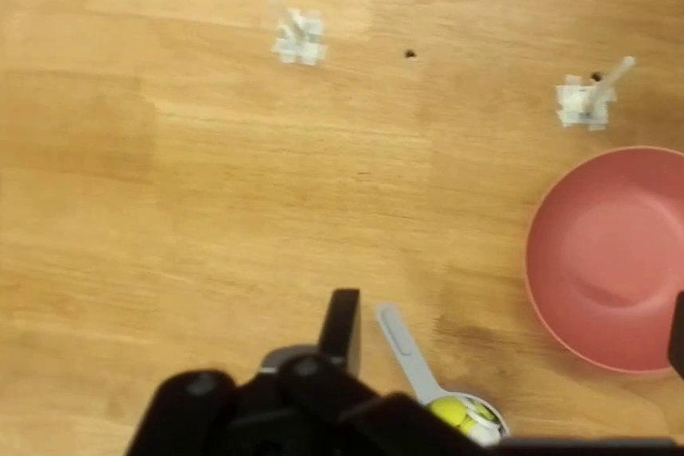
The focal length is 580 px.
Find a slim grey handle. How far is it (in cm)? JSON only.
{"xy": [386, 312], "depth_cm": 46.7}
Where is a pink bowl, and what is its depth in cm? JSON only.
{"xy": [640, 231], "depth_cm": 49.2}
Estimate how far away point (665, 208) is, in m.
0.485
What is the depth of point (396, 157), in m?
0.511
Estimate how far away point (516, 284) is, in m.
0.508
